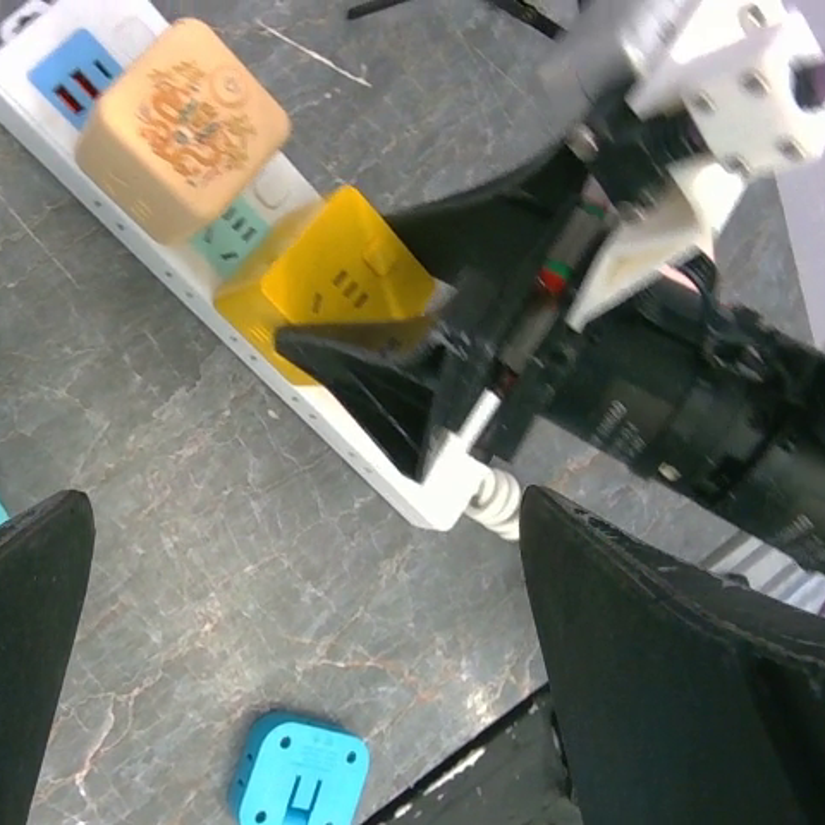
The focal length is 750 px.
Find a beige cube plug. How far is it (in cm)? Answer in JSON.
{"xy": [186, 129], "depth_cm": 26.1}
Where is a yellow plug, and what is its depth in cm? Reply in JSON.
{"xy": [334, 274], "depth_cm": 28.8}
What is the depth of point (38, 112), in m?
0.294
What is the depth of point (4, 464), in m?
0.316
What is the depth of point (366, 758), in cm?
38.0
